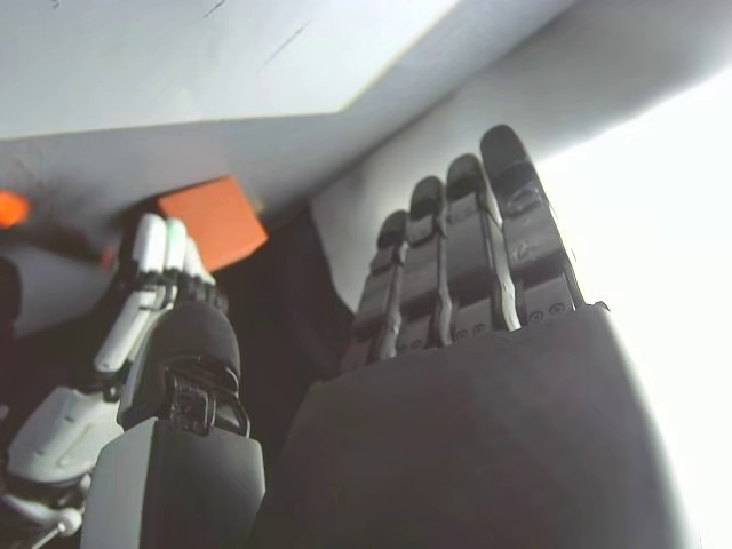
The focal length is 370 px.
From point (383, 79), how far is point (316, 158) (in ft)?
0.416

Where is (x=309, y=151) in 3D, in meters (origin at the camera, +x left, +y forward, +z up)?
(0.073, 0.335, 0.125)

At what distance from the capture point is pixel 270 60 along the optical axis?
0.174m

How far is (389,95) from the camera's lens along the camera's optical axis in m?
0.294

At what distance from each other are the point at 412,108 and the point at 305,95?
0.504 feet

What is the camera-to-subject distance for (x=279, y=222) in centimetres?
59.4

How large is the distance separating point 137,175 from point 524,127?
306 mm

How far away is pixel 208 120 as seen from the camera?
0.667ft

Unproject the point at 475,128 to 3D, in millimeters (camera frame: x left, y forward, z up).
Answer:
(-81, 362, 157)

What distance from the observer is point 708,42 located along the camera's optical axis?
246 mm

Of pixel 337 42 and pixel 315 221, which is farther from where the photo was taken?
pixel 315 221

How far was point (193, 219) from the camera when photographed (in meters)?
0.293

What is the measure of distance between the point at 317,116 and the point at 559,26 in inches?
8.17

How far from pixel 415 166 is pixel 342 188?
0.408ft

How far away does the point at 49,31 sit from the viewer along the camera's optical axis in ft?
0.347

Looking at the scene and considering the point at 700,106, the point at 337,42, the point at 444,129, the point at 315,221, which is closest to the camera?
the point at 337,42

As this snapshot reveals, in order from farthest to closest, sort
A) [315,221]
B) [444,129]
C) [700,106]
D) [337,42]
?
[315,221] → [444,129] → [700,106] → [337,42]

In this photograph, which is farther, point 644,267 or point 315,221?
point 315,221

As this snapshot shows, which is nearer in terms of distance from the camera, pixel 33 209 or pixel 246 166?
pixel 33 209

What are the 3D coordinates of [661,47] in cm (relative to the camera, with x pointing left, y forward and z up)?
(-19.3, 26.3, 17.5)

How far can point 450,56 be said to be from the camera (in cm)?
27.3

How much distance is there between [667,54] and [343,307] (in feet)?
1.487

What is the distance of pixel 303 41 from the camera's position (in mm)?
171
